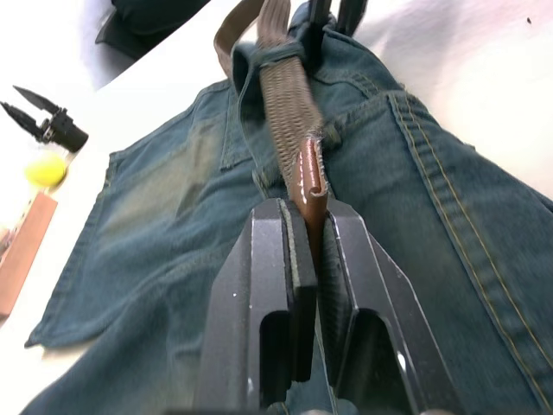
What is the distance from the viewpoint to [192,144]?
37.9cm

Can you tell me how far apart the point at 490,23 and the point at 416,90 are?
2.72 inches

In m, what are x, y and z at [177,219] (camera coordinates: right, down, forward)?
(-0.090, 0.012, 0.314)

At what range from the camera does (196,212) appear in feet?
0.98

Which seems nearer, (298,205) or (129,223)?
(298,205)

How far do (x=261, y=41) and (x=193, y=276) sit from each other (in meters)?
0.18

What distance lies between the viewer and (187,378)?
215mm

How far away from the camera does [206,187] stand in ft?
1.03

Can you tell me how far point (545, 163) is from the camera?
0.544 ft

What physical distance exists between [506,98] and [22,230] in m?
0.60

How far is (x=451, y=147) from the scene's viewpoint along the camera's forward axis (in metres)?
0.18

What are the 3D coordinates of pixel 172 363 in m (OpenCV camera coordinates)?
(-0.069, 0.107, 0.228)

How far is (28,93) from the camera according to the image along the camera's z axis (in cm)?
62.7

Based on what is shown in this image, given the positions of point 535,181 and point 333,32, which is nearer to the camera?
point 535,181

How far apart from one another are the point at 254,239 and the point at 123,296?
272mm

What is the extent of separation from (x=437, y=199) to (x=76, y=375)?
11.42 inches

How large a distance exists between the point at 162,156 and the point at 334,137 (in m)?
0.27

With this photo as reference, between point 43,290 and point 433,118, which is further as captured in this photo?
point 43,290

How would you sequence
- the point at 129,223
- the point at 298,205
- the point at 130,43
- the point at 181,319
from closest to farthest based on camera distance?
the point at 298,205 < the point at 181,319 < the point at 129,223 < the point at 130,43

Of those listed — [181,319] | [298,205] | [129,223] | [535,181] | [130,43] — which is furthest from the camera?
[130,43]

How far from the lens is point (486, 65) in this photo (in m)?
0.22

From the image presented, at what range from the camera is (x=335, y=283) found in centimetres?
6.6

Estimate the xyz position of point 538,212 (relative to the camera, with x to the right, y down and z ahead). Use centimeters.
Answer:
(12.1, 0.3, 15.1)
